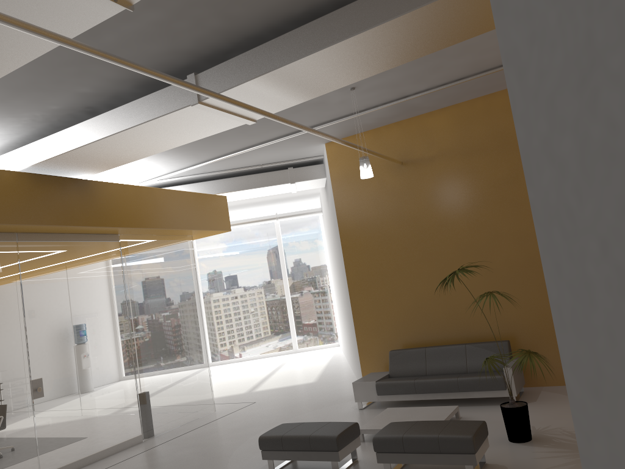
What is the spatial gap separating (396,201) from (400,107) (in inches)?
63.3

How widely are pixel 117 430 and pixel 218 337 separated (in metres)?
9.37

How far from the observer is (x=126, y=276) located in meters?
8.72

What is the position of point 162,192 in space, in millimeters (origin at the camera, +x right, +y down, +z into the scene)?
(-2517, -713, 9092)

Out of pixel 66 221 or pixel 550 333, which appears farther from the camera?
pixel 550 333

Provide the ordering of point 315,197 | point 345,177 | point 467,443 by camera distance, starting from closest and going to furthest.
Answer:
point 467,443 < point 345,177 < point 315,197

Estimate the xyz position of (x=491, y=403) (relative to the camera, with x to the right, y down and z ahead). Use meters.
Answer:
(2.48, 2.34, 7.51)

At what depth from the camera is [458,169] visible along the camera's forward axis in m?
8.64

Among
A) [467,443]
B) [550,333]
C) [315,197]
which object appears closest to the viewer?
[467,443]

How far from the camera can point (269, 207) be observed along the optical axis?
1604 centimetres

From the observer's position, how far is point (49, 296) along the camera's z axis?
752 cm

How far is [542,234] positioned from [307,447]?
4812 millimetres

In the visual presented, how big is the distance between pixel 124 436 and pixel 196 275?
10.2ft

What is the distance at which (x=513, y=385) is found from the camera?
721cm

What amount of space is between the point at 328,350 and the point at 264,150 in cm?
876

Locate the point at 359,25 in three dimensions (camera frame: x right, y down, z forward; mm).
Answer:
(407, -1815, 4712)

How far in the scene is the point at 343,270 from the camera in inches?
392

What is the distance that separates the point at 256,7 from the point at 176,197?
507 cm

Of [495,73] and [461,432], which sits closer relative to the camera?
[461,432]

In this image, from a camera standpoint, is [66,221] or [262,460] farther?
[66,221]

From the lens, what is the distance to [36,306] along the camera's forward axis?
7.34 meters

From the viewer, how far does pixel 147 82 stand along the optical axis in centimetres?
608

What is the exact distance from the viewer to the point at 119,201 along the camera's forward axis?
27.1 feet
